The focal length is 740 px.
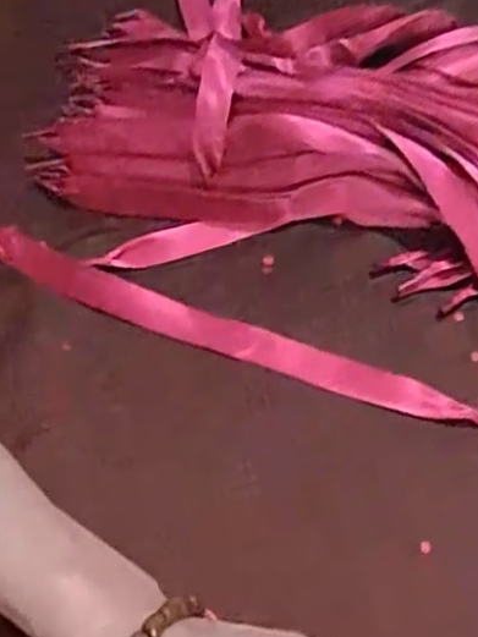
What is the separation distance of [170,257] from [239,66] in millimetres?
111

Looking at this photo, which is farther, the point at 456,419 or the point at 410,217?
the point at 410,217

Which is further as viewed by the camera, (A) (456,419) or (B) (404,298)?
(B) (404,298)

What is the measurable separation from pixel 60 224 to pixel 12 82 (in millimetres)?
222

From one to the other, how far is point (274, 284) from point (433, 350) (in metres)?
0.091

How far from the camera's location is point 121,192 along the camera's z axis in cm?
42.2

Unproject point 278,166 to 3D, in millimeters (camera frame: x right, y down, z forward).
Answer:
(21, -83, 405)

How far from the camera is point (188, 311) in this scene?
0.388 metres

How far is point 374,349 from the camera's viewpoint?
388 millimetres

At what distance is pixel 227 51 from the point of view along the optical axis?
408mm

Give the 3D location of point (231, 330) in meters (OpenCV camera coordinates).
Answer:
(-0.004, 0.006, 0.383)

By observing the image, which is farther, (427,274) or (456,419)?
(427,274)

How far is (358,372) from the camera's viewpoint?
37.2 cm

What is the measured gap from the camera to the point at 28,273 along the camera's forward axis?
1.331ft

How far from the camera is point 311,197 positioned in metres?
0.411

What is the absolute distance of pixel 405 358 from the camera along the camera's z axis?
385 millimetres

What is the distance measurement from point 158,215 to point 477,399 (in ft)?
0.651

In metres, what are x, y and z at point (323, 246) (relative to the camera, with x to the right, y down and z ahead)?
(0.047, -0.040, 0.410)

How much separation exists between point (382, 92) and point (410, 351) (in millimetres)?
145

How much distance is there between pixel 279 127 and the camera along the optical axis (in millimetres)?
399

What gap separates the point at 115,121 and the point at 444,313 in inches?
8.36
